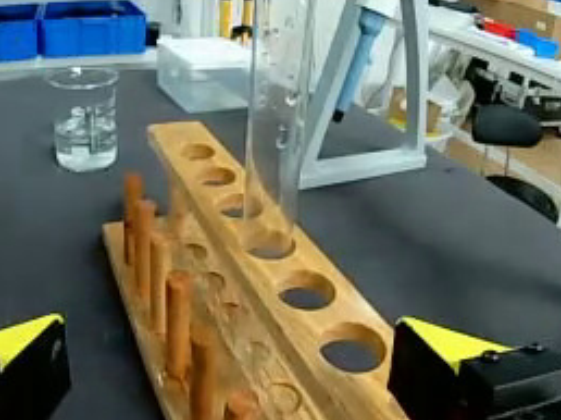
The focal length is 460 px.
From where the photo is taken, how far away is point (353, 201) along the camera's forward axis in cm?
39.8

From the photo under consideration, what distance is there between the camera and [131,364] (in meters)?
0.222

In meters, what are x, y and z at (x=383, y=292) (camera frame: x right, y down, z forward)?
(0.069, 0.055, 0.297)

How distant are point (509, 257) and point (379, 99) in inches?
109.78

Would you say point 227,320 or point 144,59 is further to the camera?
point 144,59

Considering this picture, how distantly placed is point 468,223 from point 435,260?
0.076 m

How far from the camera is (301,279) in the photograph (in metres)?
0.175

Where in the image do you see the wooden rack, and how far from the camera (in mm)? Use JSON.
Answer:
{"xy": [294, 405], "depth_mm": 201}

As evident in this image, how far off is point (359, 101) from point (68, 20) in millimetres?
2033

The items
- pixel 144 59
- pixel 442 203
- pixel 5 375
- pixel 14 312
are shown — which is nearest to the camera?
pixel 5 375

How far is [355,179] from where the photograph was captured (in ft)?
1.426

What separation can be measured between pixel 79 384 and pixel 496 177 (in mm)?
1568

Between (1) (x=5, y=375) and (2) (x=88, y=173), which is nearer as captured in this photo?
(1) (x=5, y=375)

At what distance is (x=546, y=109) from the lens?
2.988 meters

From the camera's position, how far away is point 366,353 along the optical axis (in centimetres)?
25.0

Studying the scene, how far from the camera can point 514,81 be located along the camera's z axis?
283.9cm

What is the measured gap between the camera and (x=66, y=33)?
4.817 feet

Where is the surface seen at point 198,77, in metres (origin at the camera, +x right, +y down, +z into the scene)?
(-0.096, -0.157, 0.521)
